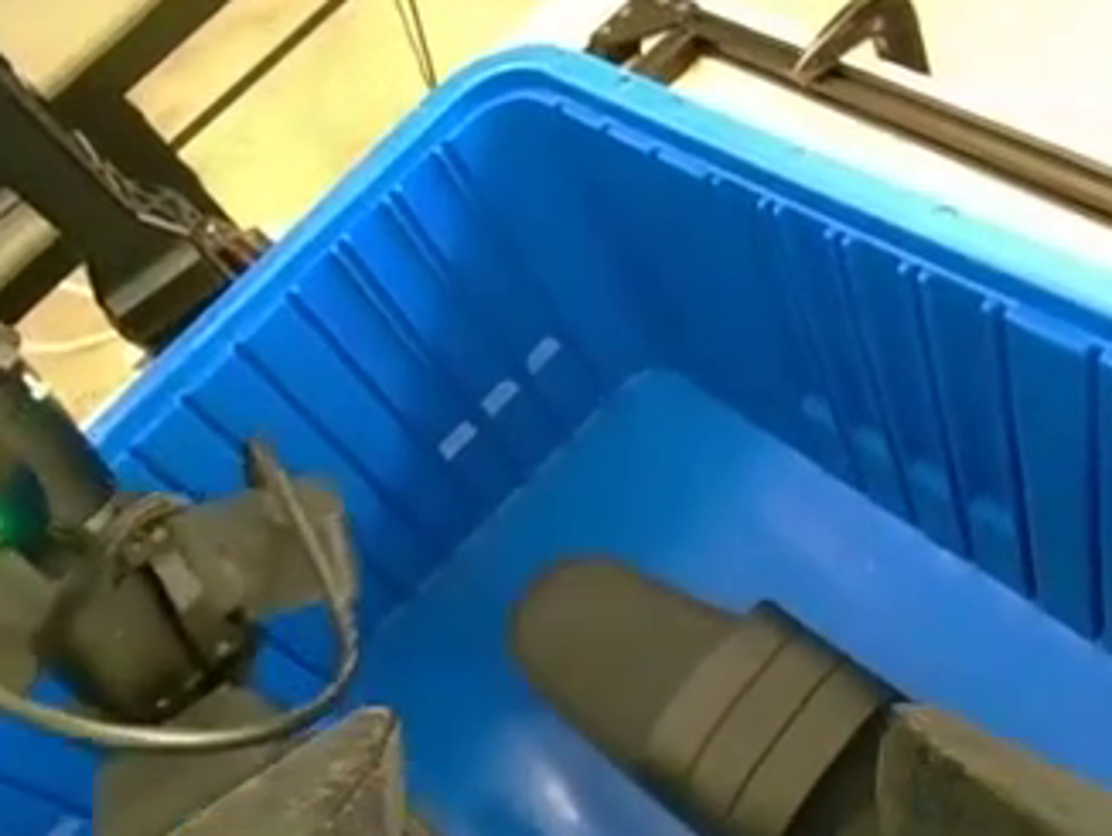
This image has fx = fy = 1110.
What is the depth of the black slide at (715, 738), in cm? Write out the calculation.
True size ≈ 9.3 cm
Endpoints: (669, 802), (799, 622)
Size in pixels = √((799 - 669)² + (802 - 622)²) = 222 px
Distance = focal length × true size / size in pixels = 1110 × 9.3 / 222 = 46.5 cm
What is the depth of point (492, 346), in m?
0.566
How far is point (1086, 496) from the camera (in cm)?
37.1
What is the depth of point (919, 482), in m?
0.469
